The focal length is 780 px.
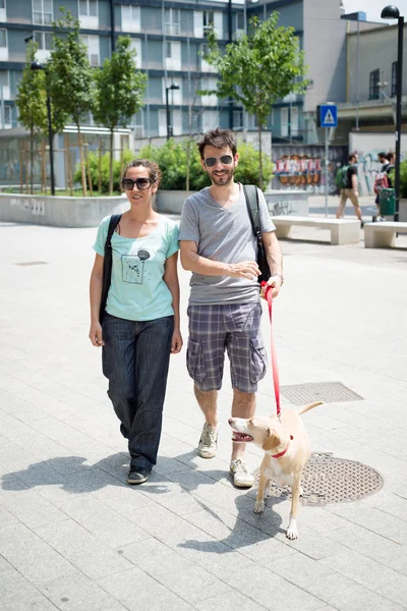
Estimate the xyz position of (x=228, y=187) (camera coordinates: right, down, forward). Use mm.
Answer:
(137, -647, 4312)

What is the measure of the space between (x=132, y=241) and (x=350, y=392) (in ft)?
8.62

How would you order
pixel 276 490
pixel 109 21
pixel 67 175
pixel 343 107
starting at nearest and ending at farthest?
pixel 276 490, pixel 67 175, pixel 343 107, pixel 109 21

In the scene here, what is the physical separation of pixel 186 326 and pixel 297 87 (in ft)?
50.6

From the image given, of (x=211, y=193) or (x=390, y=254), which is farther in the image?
(x=390, y=254)

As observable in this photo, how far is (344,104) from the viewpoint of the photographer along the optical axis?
164ft

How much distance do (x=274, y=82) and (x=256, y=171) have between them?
3.71m

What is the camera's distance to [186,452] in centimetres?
490

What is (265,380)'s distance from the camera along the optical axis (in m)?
6.56

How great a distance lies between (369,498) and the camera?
4.18m

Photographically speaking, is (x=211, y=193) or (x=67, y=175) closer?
(x=211, y=193)

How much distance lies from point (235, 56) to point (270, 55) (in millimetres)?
1031

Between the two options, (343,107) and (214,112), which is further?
(214,112)

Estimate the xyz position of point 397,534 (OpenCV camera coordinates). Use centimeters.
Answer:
(93, 109, 374)

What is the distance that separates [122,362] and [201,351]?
0.45 m

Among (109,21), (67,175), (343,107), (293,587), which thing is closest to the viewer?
(293,587)

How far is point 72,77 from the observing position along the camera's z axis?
2211 centimetres

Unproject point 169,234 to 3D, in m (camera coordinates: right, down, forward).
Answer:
(-0.19, -0.40, 4.45)

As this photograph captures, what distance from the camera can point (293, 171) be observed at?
125 feet

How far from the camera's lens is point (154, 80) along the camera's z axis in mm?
59500

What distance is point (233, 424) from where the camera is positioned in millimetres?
3703

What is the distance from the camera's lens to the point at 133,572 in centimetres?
337

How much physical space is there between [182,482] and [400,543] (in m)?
1.30
